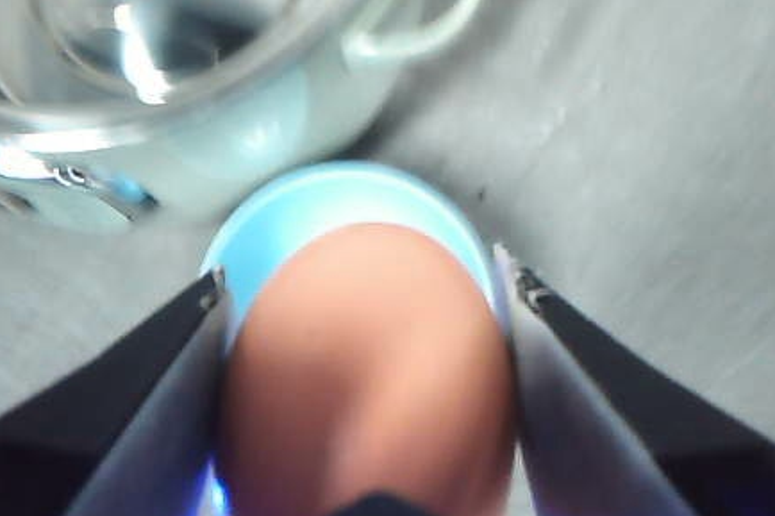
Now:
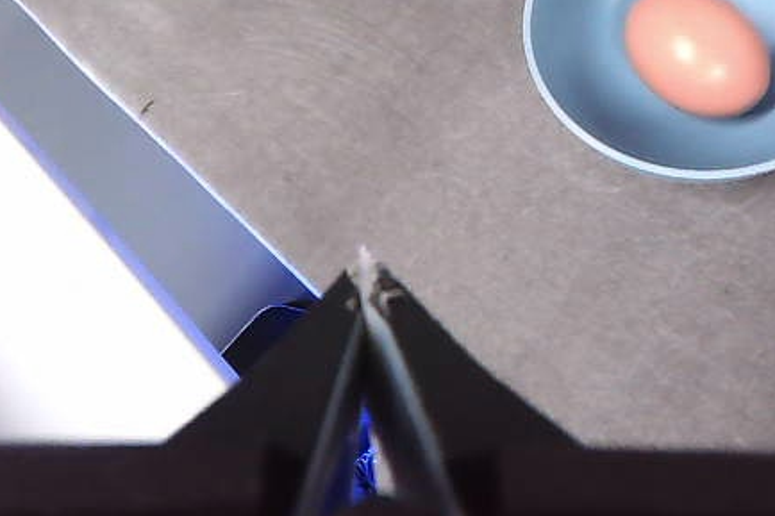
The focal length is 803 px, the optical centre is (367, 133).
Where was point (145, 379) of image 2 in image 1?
out of view
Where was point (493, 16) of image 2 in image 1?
[178, 265]
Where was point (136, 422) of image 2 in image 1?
out of view
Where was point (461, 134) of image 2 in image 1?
hidden
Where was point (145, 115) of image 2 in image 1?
out of view
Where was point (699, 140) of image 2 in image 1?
hidden
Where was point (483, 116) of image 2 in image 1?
hidden
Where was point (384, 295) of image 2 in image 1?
on the gripper
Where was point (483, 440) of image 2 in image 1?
on the gripper
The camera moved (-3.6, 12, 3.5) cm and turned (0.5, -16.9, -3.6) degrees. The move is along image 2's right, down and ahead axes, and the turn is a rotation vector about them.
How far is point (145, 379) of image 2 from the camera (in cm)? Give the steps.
Match in image 1: out of view, so can't triangulate
Depth ~ 35.7 cm
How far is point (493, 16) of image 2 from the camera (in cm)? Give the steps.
Match in image 1: (178, 265)
Lens distortion: small
With the camera's turn undone = (178, 265) rotated by (-0.5, 16.9, 3.6) degrees = (410, 264)
Shift in y = 264 - 16 = 248 px
Pixels from centre = 264 - 133 = 131 px
Depth = (focal length * move down - pixels from centre * move ahead) / shift = (803 * 12 - 131 * 3.5) / 248 = (9636 - 458.5) / 248 = 9177.5 / 248 = 37.0 cm
